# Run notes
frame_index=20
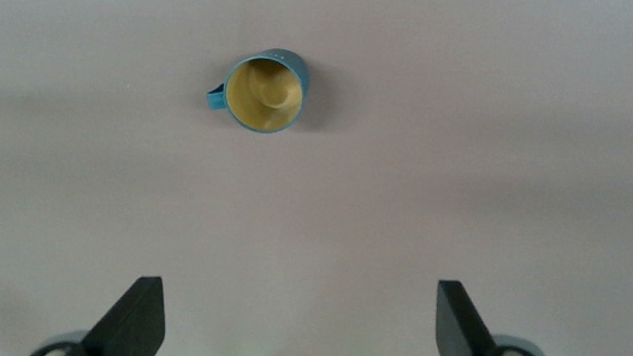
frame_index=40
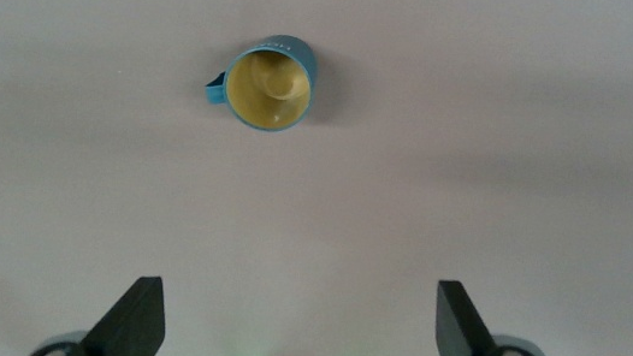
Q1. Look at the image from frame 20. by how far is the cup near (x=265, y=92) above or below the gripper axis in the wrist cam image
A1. up by 4.7 cm

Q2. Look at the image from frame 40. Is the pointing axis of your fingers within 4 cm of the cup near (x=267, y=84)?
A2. no

